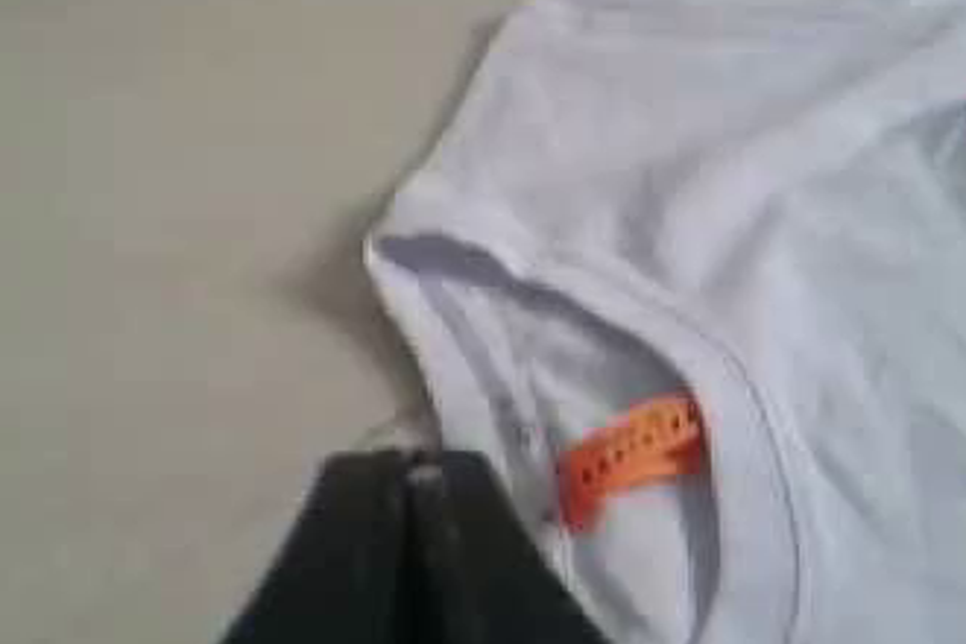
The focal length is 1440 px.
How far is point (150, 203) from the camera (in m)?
0.485
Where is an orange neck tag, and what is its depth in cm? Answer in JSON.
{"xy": [630, 455], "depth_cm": 35.3}
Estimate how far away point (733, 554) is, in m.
0.332
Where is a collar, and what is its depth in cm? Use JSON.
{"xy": [756, 443], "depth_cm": 35.9}
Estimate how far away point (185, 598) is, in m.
0.344
